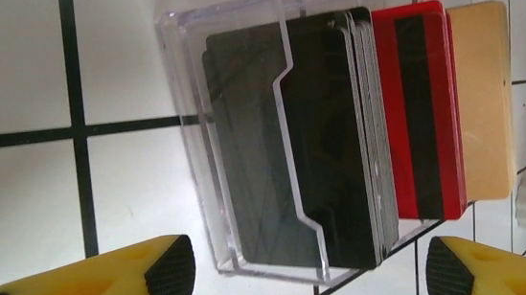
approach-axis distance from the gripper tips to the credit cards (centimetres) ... 7.2
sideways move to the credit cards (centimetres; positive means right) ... 4.7
